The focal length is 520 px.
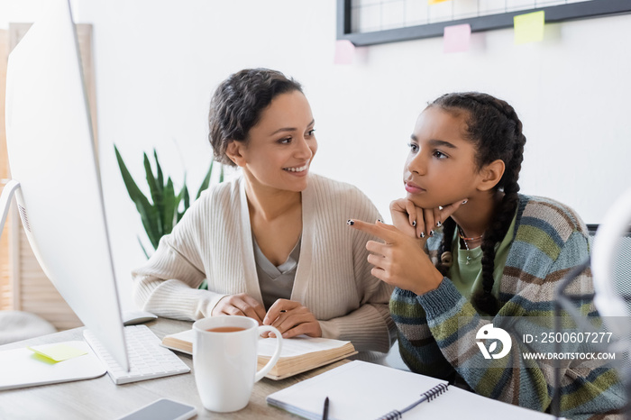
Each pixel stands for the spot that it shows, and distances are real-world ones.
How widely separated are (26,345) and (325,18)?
1.60 meters

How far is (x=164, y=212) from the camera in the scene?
2242 millimetres

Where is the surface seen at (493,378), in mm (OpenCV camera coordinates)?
(326, 308, 953)

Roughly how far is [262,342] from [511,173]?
25.5 inches

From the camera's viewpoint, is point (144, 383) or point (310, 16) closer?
point (144, 383)

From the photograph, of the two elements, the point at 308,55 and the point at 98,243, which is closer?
the point at 98,243

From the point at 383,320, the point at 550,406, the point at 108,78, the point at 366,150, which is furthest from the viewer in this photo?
the point at 108,78

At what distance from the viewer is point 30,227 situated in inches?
34.1

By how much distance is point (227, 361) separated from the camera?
70cm

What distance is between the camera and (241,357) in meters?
0.71

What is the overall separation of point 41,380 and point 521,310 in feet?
2.79

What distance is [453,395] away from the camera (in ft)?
2.52

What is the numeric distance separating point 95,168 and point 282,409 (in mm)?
427

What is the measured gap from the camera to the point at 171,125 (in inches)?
109

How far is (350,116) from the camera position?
2.07 m

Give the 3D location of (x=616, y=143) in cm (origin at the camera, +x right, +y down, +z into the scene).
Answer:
(87, -19, 150)

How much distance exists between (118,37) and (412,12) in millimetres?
1829

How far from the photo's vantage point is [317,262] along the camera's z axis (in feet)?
4.17

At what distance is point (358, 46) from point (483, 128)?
0.99 meters

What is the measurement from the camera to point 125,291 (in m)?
3.06

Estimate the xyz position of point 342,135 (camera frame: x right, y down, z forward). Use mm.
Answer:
(108, -301, 2102)

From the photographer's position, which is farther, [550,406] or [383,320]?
[383,320]

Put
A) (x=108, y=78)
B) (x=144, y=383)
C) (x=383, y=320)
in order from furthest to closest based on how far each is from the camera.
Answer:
(x=108, y=78), (x=383, y=320), (x=144, y=383)
